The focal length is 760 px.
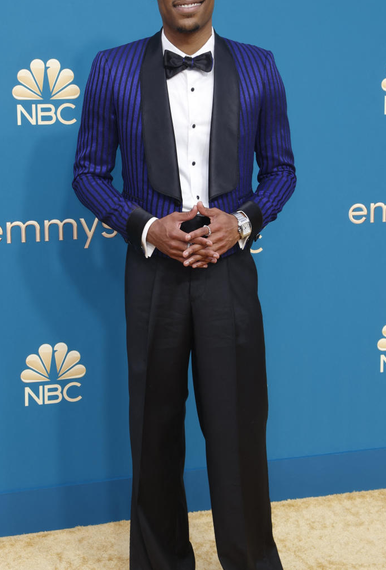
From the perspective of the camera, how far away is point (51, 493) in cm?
266

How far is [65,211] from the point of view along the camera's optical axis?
8.31ft

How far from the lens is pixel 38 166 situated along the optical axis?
8.17 ft

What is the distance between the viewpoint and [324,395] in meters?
2.83

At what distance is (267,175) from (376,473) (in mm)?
1387

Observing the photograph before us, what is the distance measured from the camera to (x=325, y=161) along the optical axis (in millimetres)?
2661

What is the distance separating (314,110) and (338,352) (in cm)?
89

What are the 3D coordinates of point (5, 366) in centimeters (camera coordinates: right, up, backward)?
(-63, -27, -259)

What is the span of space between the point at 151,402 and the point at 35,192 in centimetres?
87

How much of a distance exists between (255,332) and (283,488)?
1.02 metres

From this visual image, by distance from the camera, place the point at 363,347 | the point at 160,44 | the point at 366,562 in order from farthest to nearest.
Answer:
the point at 363,347 → the point at 366,562 → the point at 160,44

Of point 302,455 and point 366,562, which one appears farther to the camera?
point 302,455

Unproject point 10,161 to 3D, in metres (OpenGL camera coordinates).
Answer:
(-0.58, 0.40, -2.47)

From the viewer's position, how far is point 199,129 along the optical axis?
1928 millimetres

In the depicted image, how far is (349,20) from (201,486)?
1.72m

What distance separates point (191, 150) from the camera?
6.34 feet

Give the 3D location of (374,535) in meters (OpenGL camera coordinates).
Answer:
(0.61, -0.84, -2.55)

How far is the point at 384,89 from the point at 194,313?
1.22 meters

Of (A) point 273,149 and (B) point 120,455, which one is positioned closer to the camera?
(A) point 273,149

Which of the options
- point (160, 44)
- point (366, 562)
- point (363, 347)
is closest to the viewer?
point (160, 44)

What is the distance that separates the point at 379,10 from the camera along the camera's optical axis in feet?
8.57

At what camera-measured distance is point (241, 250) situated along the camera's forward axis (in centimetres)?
201

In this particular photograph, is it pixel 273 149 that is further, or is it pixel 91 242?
pixel 91 242
